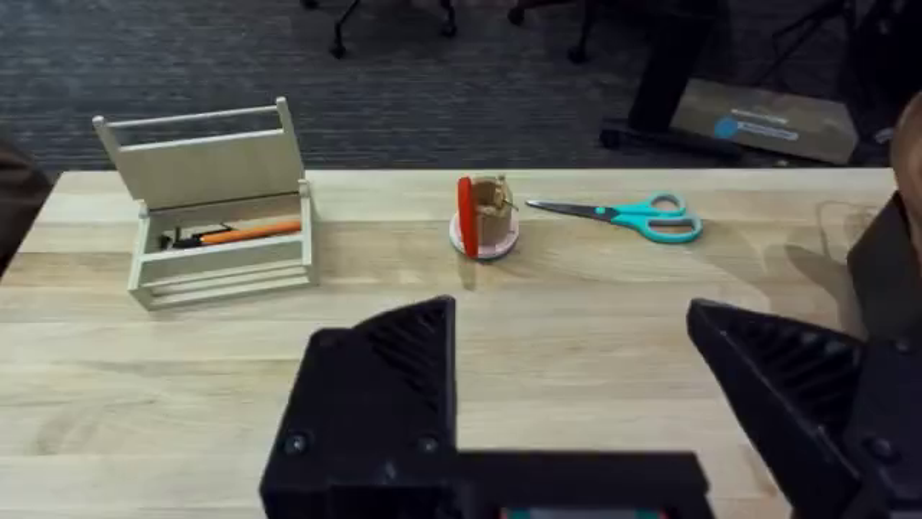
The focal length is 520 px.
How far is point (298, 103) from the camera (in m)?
2.155
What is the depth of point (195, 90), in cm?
220.7
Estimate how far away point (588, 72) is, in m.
2.265
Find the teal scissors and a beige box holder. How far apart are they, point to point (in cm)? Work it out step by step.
Teal scissors: at (641, 216), depth ≈ 63.1 cm
Beige box holder: at (203, 180), depth ≈ 57.9 cm
Offset in the image plane ≈ 50.3 cm
Depth offset = 63.1 − 57.9 = 5.2 cm
Total distance = √(offset in the image plane² + depth offset²) = √(50.3² + 5.2²) = 50.6 cm
